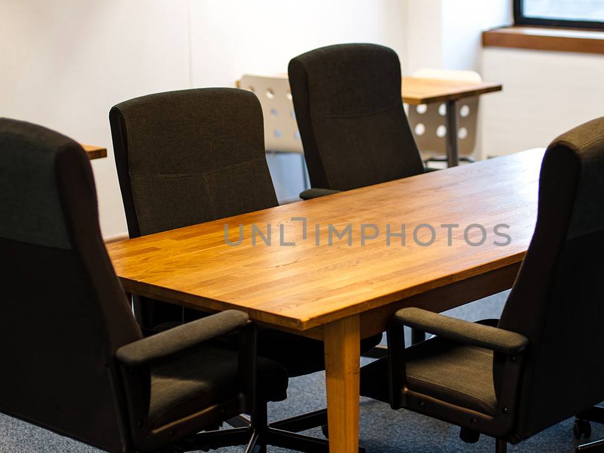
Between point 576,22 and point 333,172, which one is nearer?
point 333,172

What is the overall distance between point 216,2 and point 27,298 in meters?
3.90

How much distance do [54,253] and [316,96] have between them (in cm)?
195

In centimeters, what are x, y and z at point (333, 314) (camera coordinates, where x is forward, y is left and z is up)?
(233, -7, -19)

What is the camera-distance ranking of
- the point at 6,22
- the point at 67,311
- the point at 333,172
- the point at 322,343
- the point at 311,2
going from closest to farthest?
the point at 67,311 < the point at 322,343 < the point at 333,172 < the point at 6,22 < the point at 311,2

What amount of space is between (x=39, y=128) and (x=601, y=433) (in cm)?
213

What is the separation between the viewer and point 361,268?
8.74 ft

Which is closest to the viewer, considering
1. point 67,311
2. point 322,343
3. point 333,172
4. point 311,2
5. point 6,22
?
point 67,311

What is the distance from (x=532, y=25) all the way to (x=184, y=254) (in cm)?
495

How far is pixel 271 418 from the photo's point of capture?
3639 mm

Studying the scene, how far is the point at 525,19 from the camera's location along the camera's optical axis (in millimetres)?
7254

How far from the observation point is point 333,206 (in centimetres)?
337

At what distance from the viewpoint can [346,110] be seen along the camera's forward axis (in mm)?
4023

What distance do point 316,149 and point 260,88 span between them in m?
1.85

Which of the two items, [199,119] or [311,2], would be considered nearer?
[199,119]

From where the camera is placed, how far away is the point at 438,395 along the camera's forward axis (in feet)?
8.09

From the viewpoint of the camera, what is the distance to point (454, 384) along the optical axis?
8.06 ft

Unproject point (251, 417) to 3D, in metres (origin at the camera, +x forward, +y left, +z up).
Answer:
(3.23, 0.15, -0.56)

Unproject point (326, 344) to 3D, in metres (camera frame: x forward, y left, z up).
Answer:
(2.44, -0.05, -0.26)

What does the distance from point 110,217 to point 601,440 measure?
3153 millimetres

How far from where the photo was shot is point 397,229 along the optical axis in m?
3.04

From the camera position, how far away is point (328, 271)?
2.64 meters

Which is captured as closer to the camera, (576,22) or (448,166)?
(448,166)
